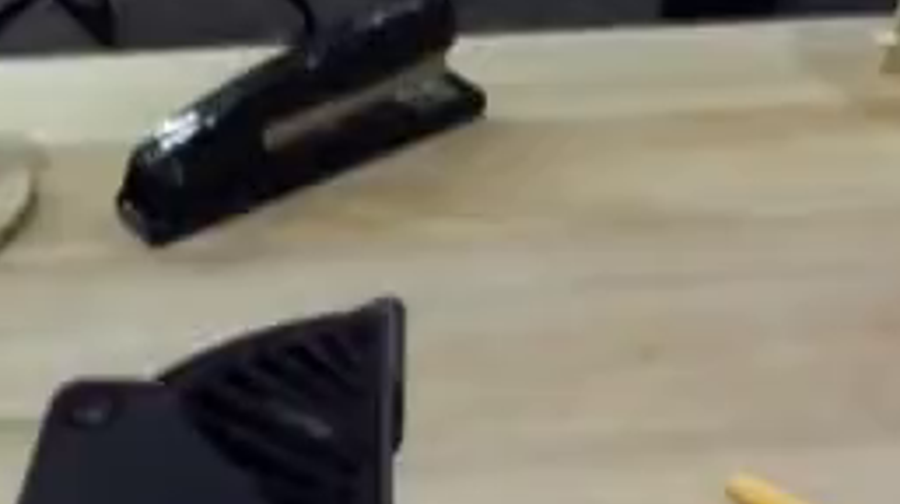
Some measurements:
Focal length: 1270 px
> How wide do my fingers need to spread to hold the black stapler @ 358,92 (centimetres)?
5.9
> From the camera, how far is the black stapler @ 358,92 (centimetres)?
59.2
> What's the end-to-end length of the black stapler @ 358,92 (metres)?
0.166
